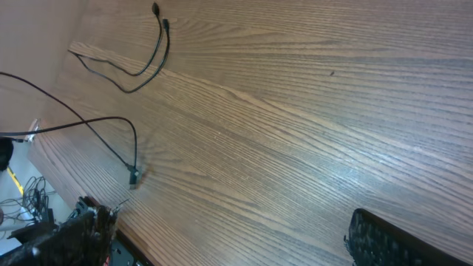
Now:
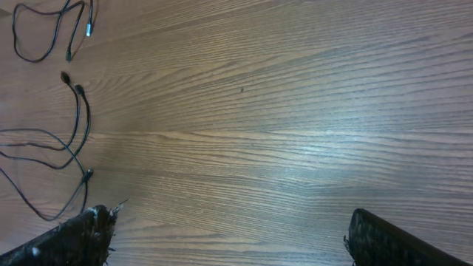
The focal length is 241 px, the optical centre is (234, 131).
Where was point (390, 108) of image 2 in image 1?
out of view
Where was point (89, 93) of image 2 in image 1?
[173, 30]
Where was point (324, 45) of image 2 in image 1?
[452, 52]
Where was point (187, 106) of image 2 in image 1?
[267, 71]
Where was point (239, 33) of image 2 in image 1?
[351, 12]
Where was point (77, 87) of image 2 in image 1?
[164, 21]
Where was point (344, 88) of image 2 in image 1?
[458, 107]
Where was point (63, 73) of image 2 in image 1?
[155, 4]
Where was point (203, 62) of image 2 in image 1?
[299, 32]
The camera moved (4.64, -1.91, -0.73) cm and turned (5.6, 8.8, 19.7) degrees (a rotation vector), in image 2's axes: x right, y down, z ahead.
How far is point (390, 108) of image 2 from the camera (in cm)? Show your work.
In image 1: out of view, so can't triangulate
Depth ≈ 30.6 cm
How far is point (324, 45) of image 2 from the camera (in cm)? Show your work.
In image 1: (452, 52)
Lens distortion: small
Without the rotation = (452, 52) rotated by (-5.6, -8.8, -19.7) degrees = (358, 31)
Disparity in x = 358 − 324 = 34 px
Pixels from centre = 358 − 234 = 124 px
Depth = (focal length × move right − pixels from centre × move ahead) ÷ disparity = (241 × 4.64 − 124 × (-0.73)) ÷ 34 = (1118.24 − (-90.52)) ÷ 34 = 1208.76 ÷ 34 = 35.6 cm
